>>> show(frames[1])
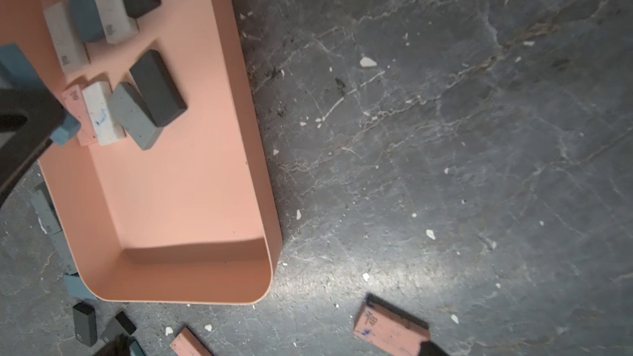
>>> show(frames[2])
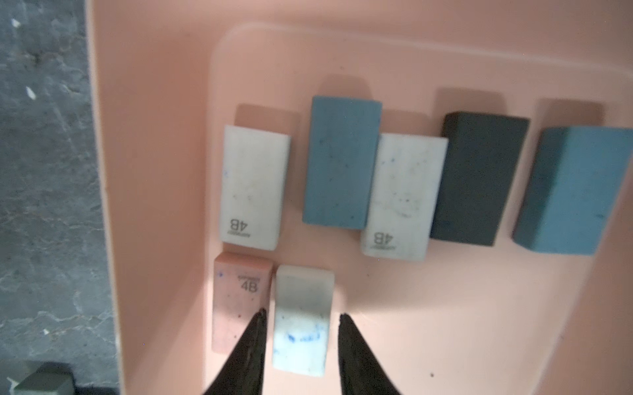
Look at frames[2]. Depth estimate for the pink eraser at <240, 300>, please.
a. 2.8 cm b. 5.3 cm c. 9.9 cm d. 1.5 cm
c
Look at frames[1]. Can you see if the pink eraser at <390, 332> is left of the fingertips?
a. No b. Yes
a
